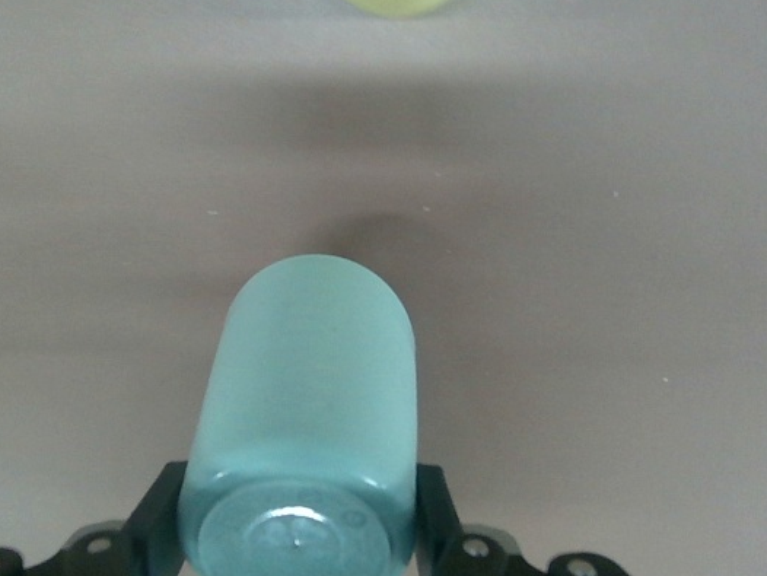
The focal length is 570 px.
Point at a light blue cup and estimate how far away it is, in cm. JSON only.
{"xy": [298, 499], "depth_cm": 12.3}
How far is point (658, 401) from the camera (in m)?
0.328
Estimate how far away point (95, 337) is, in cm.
32.8
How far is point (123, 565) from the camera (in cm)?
10.8
